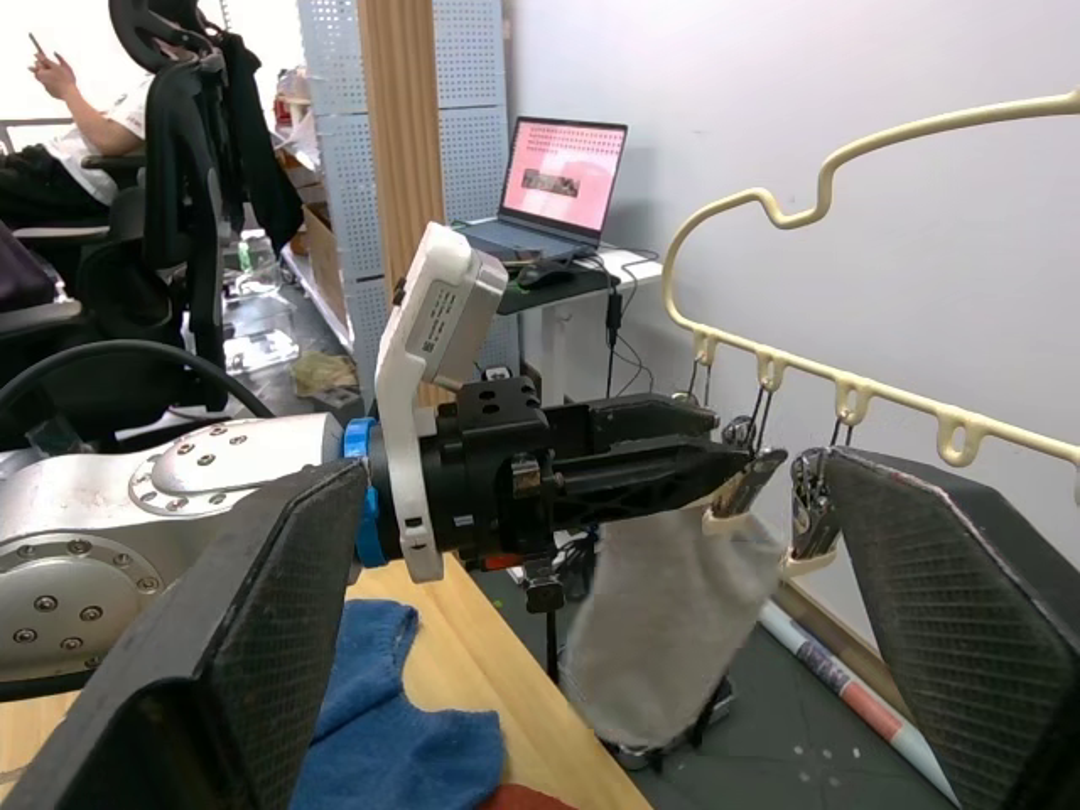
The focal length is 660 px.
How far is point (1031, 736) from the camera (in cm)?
6.2
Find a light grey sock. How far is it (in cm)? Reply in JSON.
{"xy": [658, 618], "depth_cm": 31.4}
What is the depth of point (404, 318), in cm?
18.5
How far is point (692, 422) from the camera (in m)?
0.259
